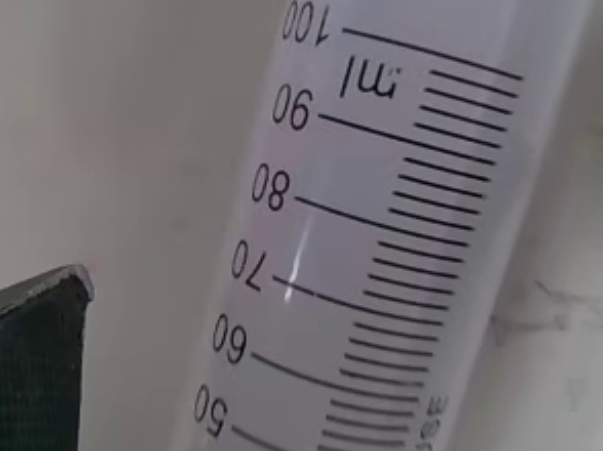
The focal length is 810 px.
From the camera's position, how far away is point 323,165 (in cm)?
8.8

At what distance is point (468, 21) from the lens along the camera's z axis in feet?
0.28

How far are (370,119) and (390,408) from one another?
3.2cm

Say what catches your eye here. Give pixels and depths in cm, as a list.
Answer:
- syringe (400, 238): 8.8 cm

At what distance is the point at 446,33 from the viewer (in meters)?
0.09

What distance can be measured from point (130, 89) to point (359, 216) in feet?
0.17

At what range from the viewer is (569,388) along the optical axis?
116 millimetres

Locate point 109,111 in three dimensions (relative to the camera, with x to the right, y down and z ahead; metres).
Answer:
(-0.029, -0.017, 0.123)

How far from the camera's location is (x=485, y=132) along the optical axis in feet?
0.28

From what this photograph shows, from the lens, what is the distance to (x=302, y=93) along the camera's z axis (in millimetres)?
89

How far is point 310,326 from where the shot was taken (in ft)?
0.29

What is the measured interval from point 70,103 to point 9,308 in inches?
1.89

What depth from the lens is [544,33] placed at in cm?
8.6

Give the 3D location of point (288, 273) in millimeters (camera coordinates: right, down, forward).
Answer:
(-2, 5, 90)
